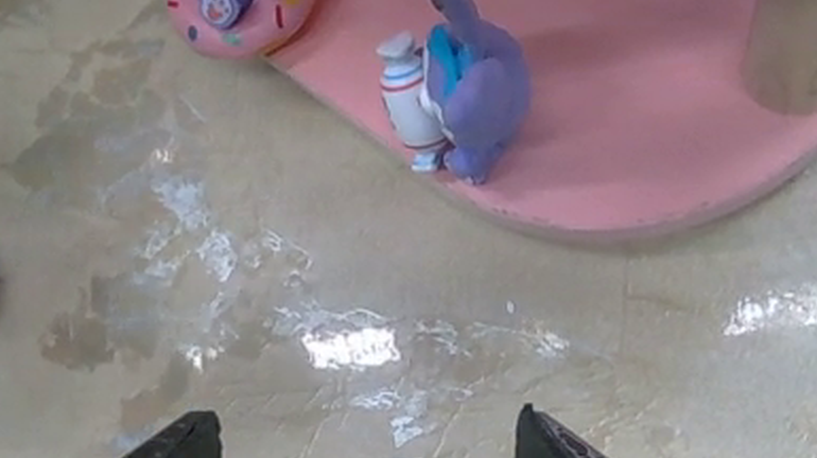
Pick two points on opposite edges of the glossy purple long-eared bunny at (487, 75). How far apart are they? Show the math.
True size ~ 2.8 cm
Edge pixels: (427, 77), (529, 75)
Size in the image = sqrt((529 - 427)**2 + (77 - 75)**2) = 102 px
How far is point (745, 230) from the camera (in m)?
0.270
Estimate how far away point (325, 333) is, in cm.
31.3
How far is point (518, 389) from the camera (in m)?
0.286
